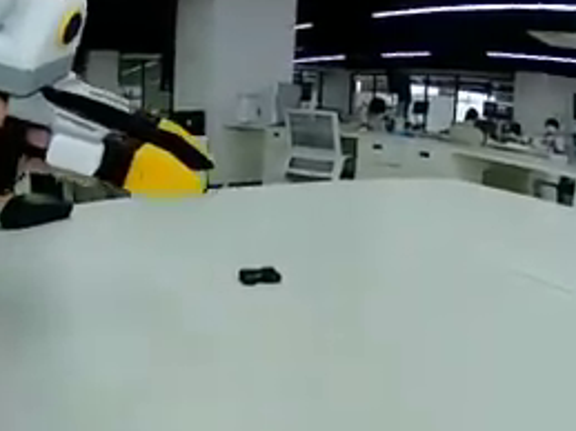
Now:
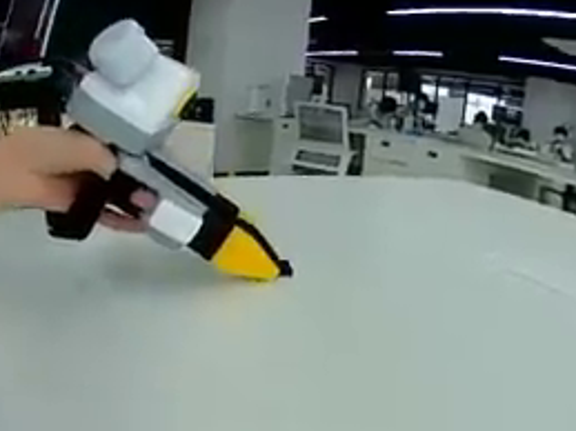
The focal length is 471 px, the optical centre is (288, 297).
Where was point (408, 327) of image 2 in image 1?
[402, 324]
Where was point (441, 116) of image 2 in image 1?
[432, 115]
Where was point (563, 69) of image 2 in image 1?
[552, 62]
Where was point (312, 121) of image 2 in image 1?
[303, 127]
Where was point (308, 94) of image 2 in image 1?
[297, 101]
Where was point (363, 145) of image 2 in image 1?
[355, 149]
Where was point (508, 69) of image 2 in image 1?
[496, 65]
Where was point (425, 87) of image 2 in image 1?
[414, 88]
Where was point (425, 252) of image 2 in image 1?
[418, 249]
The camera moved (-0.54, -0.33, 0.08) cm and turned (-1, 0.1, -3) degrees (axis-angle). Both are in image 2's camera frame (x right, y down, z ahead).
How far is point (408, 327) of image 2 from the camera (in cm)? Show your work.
In image 1: (402, 324)
Lens distortion: small
With the camera's turn undone = (402, 324) rotated by (1, -0.1, 3) degrees = (400, 322)
Disparity in x = 400 - 408 = -8 px, too small to triangulate
Depth by eye ≈ 29.4 cm
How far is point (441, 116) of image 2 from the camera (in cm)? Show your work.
In image 1: (432, 115)
Lens distortion: too large to triangulate
Depth by eye ≈ 499.6 cm
